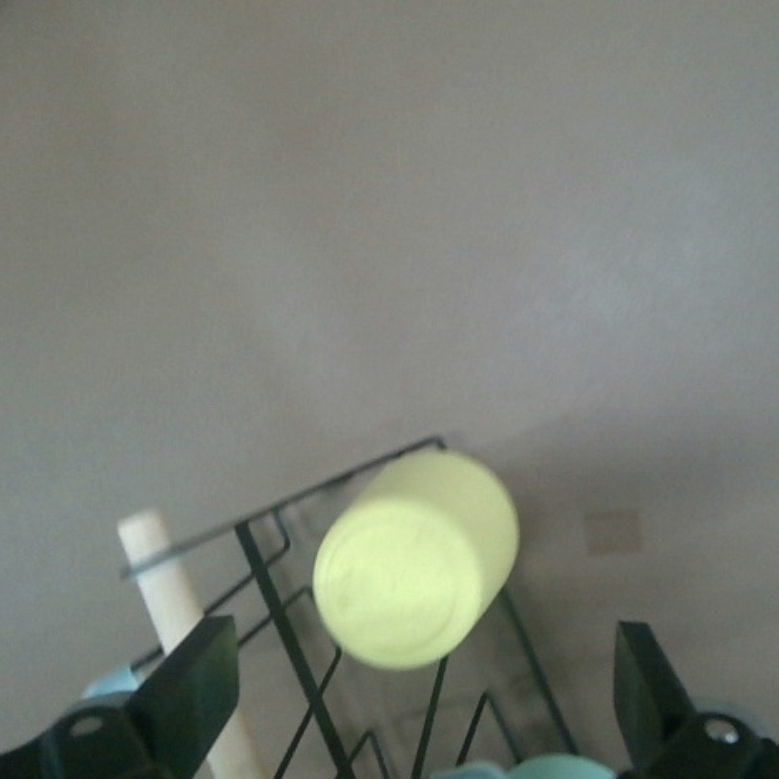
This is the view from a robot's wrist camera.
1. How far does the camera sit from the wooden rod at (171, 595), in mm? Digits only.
190
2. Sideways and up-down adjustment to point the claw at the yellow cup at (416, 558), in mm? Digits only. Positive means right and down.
[-7, -5]
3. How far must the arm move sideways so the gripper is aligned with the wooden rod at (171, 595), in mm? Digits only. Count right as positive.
-79
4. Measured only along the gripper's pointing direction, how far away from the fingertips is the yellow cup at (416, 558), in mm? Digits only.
40
